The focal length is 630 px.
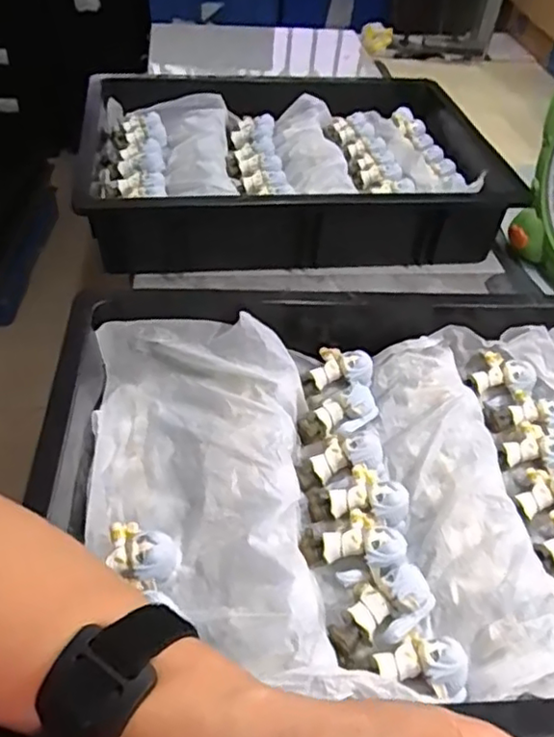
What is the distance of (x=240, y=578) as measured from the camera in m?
0.353

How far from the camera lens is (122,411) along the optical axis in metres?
0.461

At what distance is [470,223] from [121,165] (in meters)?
0.395

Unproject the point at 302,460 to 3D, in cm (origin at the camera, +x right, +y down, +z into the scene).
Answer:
(1.7, 6.4, 44.2)

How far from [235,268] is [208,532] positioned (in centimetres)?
34.9

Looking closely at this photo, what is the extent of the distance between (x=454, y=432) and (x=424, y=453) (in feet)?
0.083

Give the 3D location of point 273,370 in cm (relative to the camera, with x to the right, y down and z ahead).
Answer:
(-0.3, 0.2, 45.0)

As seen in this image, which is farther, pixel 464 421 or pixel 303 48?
pixel 303 48

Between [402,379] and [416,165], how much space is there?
0.339m

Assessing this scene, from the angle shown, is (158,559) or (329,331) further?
(329,331)

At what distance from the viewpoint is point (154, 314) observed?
460mm

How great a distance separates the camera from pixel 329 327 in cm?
49.9

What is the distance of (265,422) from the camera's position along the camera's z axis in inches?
16.42

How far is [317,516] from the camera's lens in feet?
1.316

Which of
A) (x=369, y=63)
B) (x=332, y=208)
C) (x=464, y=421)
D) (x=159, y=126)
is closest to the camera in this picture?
(x=464, y=421)

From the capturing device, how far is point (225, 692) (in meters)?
0.209

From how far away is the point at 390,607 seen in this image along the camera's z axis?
1.153 ft

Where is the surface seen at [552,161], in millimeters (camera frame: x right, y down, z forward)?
(272, -205, 619)

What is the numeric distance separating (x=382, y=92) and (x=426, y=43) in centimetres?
35.7

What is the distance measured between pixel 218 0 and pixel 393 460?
265.2 cm

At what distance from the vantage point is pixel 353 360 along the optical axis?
18.60 inches

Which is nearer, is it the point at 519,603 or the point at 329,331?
the point at 519,603

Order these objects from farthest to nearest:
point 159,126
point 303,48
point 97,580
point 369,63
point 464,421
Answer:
point 303,48
point 369,63
point 159,126
point 464,421
point 97,580
